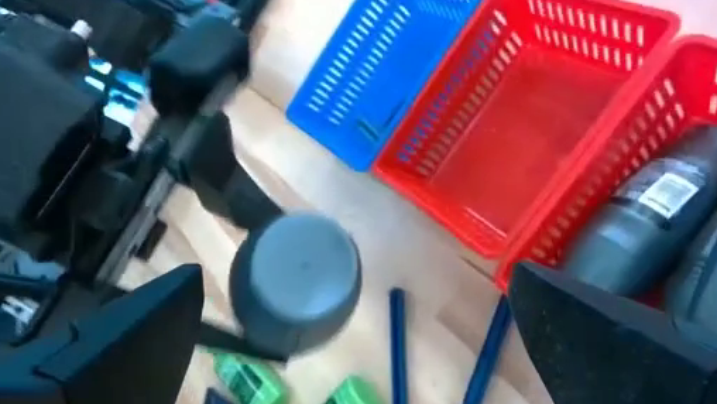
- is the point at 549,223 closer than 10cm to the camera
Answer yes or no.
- No.
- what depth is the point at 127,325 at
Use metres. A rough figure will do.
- Depth: 0.07m.
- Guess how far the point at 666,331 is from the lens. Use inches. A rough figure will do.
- About 3in from the camera.
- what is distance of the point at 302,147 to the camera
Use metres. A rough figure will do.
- 0.45m from the camera.
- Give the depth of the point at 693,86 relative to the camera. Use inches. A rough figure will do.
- Around 10in.
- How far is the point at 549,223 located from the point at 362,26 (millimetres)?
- Estimated: 234mm.
